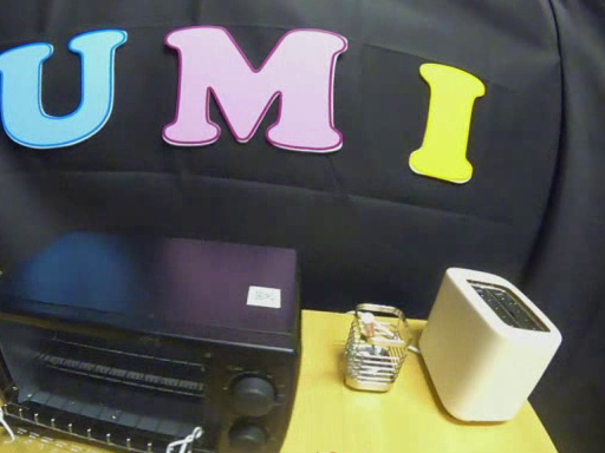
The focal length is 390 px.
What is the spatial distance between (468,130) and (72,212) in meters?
0.900

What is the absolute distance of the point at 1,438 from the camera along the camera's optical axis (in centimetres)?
27.7

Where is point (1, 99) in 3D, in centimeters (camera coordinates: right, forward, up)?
(-63.7, 64.5, 38.7)

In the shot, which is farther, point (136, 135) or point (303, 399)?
point (136, 135)

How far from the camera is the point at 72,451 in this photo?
29.0 cm

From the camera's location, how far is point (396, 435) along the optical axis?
39.6 centimetres

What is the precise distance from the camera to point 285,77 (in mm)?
730

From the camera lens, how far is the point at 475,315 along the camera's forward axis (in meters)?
0.442

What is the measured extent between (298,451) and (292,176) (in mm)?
582

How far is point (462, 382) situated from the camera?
1.432ft

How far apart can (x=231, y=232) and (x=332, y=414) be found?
0.487 meters

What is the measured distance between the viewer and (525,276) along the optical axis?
923mm

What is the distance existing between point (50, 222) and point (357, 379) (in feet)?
2.430

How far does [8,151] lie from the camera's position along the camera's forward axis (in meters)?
0.684

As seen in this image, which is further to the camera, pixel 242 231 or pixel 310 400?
pixel 242 231

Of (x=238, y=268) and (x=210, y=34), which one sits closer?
(x=238, y=268)

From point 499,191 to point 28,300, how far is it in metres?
0.934

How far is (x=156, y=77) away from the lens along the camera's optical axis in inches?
27.58

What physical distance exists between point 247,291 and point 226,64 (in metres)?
0.584

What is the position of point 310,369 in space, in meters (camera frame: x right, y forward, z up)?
(0.017, 0.518, -0.232)

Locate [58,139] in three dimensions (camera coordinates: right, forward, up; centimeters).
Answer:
(-49.9, 69.9, 24.5)
